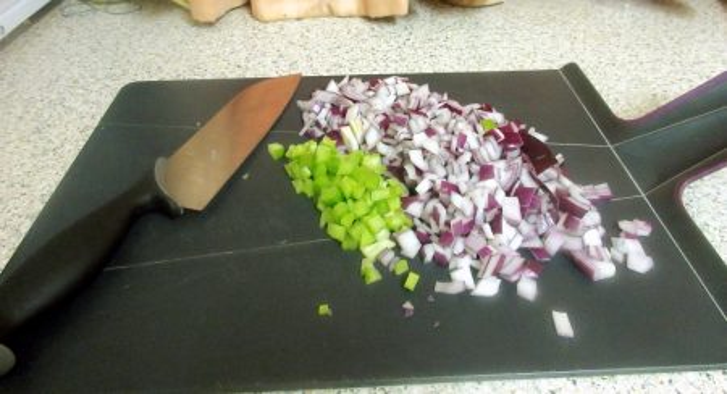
i need the depth for the diced onion pile Answer: 34 cm
Camera distance of the chopped celery at (349, 196)? Answer: 33 cm
From where this photo was taken, how far away is the spot at pixel (458, 150)? Answer: 35 cm
Checking: how far is the spot at pixel (92, 307) from my camera right now? Answer: 31 cm
Estimate depth: the spot at pixel (344, 209). Answer: 33 cm
